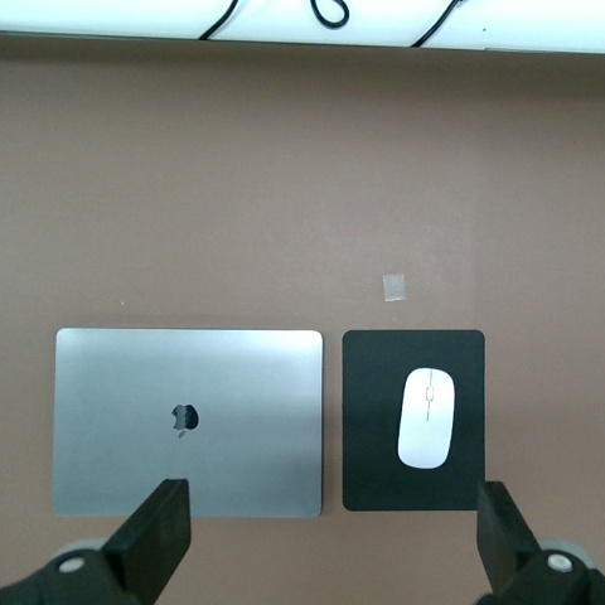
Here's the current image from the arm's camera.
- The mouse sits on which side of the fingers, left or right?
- right
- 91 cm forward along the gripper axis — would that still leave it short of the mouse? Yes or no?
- no
